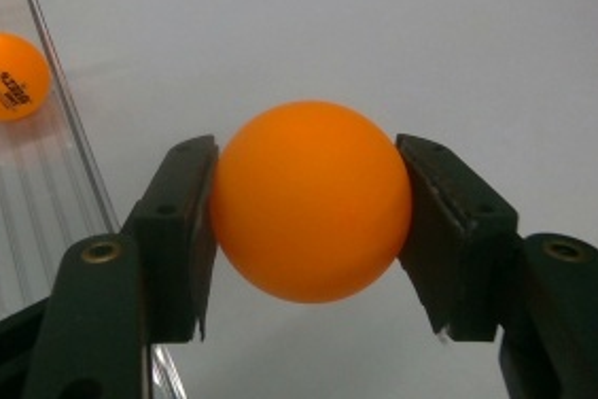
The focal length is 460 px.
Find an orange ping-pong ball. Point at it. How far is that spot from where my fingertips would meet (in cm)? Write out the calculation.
Where the fingertips would meet: at (303, 170), depth ≈ 11.2 cm
Orange ping-pong ball: at (1, 66), depth ≈ 19.5 cm
Forward = object depth - fingertip depth = 19.5 - 11.2 = 8.3 cm
Right of the fingertips ≈ -12.1 cm
Down from the fingertips ≈ -3.9 cm
Distance = √(forward² + right² + down²) = √(8.3² + (-12.1)² + (-3.9)²) = 15.2 cm
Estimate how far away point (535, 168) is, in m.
0.248
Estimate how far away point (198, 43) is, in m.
0.271
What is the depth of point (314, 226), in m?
0.070
